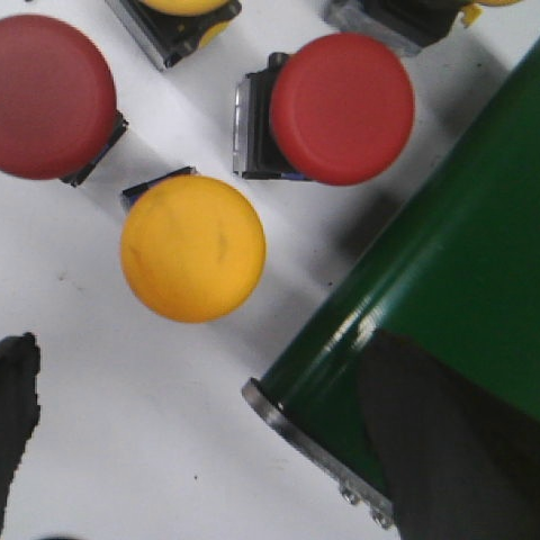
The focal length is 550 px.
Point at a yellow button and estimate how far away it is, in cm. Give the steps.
Location: (194, 236)
Endpoints: (192, 176), (192, 322)
Span in pixels = 322 − 176 = 146 px
Actual span ≈ 3.8 cm
Distance from the camera = focal length × actual span ÷ span in pixels = 550 × 3.8 ÷ 146 = 14.3 cm
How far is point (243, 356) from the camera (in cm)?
22.5
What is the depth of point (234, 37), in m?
0.210
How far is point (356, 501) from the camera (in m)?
0.170
